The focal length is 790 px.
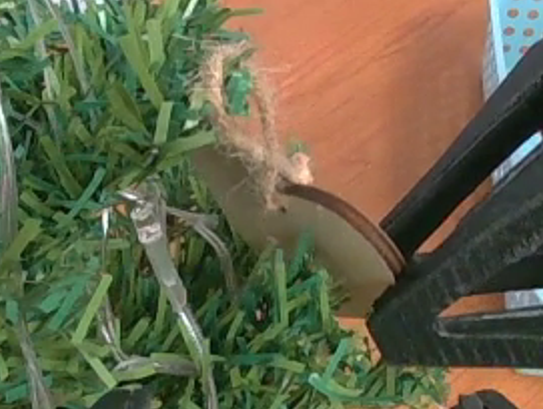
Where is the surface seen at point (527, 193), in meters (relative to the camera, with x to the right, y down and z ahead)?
(0.052, -0.002, 0.157)

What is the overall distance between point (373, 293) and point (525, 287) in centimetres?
4.3

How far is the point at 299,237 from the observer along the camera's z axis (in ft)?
0.567

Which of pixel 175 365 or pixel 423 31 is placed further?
pixel 423 31

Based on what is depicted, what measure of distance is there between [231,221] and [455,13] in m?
0.540

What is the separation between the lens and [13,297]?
4.34 inches

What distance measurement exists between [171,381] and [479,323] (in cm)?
7.0

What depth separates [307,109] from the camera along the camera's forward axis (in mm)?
581

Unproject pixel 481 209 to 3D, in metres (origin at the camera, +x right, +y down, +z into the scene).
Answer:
(0.045, 0.001, 0.166)

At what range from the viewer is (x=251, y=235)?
18.0 centimetres

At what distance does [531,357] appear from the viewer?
0.172m

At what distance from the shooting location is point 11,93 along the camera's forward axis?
119mm

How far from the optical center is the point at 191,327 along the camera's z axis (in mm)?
170

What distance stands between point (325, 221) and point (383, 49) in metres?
0.486

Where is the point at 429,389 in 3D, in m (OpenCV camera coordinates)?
(0.042, 0.049, 0.210)

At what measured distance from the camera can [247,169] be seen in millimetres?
159

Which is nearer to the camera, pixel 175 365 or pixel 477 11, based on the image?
pixel 175 365

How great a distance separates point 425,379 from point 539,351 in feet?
0.142

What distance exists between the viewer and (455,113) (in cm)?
57.8

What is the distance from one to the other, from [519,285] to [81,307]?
4.58 inches
